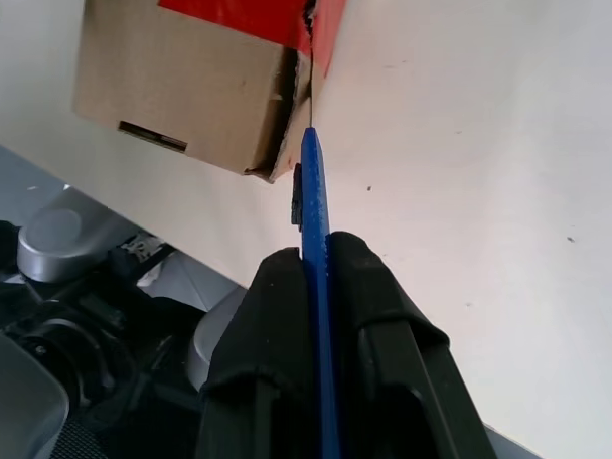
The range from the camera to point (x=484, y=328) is 218 millimetres.
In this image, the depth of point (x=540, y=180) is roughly 192 millimetres.
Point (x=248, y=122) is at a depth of 128 millimetres.
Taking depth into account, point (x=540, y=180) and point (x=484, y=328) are 83 millimetres apart.
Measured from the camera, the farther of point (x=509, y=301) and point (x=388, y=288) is point (x=509, y=301).
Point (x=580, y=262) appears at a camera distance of 196 millimetres.
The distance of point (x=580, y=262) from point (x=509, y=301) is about 38 millimetres.
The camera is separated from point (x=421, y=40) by 193 millimetres.
